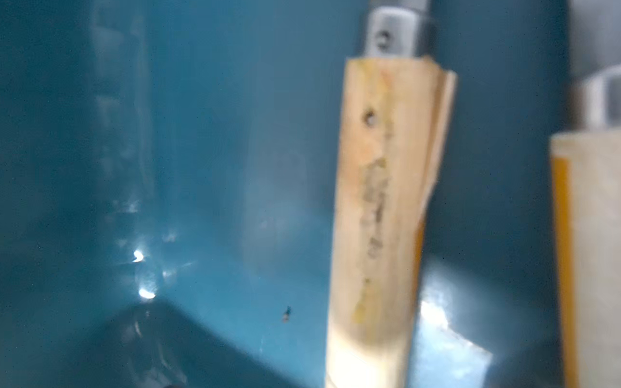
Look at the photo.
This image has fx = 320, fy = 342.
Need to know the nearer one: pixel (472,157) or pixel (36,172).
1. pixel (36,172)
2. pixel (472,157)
2.
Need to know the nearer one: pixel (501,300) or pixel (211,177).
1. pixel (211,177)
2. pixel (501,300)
2.
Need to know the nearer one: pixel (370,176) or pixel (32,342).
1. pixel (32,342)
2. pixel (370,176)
2.
